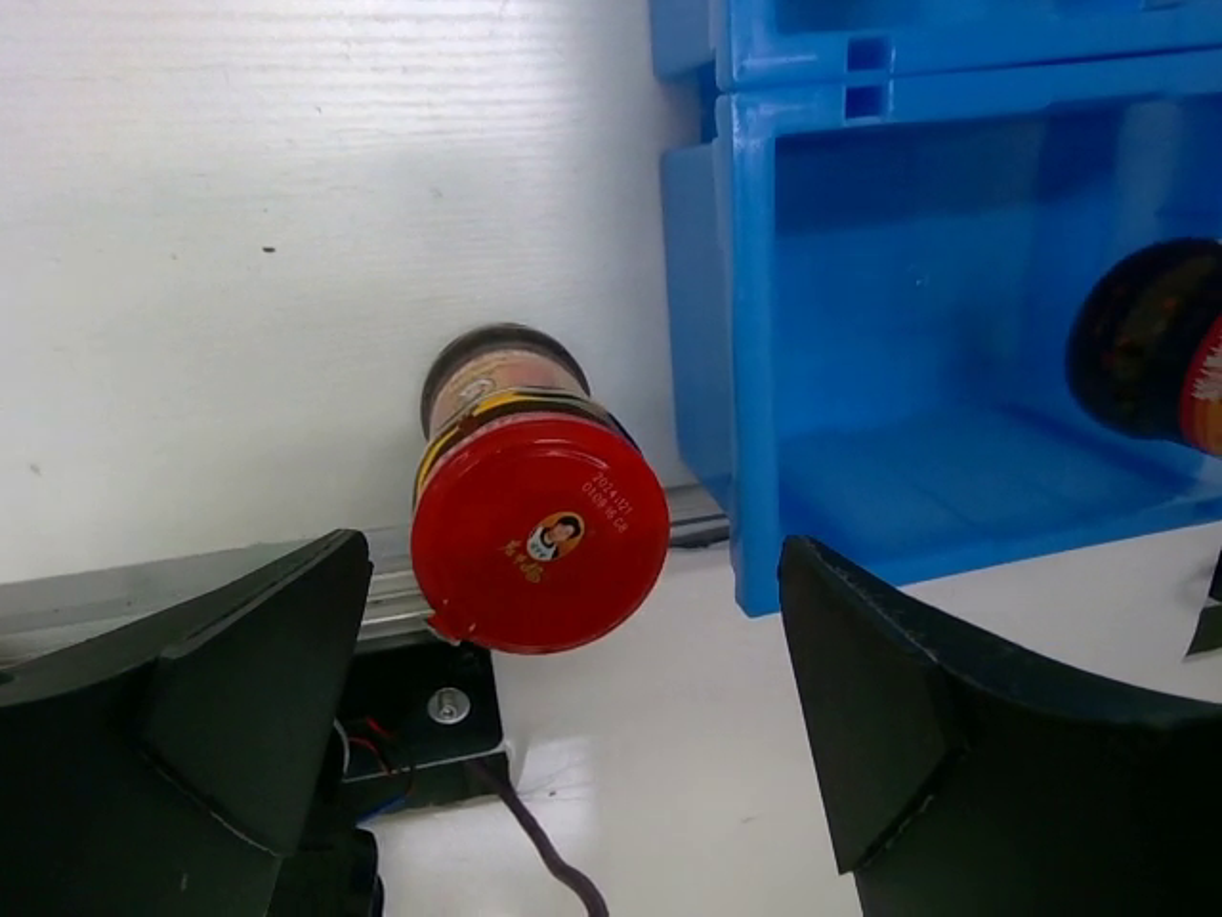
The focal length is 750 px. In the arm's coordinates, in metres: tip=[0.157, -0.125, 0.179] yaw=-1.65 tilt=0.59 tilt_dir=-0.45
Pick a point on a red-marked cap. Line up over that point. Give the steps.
Red-marked cap: at (541, 530)
Going straight down, the gripper lands at: (541, 487)
Error right in the image ≈ 0.000 m
Error up in the image ≈ -0.012 m
Image right, in the arm's axes = (cos(yaw), sin(yaw)) = (cos(-1.65), sin(-1.65)) = (-0.079, -0.997)
Image up, in the arm's axes = (-sin(yaw), cos(yaw)) = (0.997, -0.079)
Move = error right × image right + error up × image up = 0.000 × (-0.079, -0.997) + (-0.012) × (0.997, -0.079) = (-0.012, 0.001) m
Target = tip + move = (0.157, -0.125) + (-0.012, 0.001) = (0.145, -0.124) m
Length of the move = √((-0.012)² + 0.001²) = 0.012 m
Already lined up (within 0.02 m)? 0.012 < 0.02, so yes
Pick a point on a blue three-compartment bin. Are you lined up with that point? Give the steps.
Blue three-compartment bin: at (888, 249)
Going straight down, the gripper lands at: (541, 487)
Error right in the image ≈ 0.170 m
Error up in the image ≈ 0.046 m
Image right, in the arm's axes = (cos(yaw), sin(yaw)) = (cos(-1.65), sin(-1.65)) = (-0.079, -0.997)
Image up, in the arm's axes = (-sin(yaw), cos(yaw)) = (0.997, -0.079)
Move = error right × image right + error up × image up = 0.170 × (-0.079, -0.997) + 0.046 × (0.997, -0.079) = (0.032, -0.173) m
Target = tip + move = (0.157, -0.125) + (0.032, -0.173) = (0.189, -0.298) m
Length of the move = √(0.032² + (-0.173)²) = 0.176 m
Lined up (within 0.02 m)? 0.176 ≥ 0.02, so no
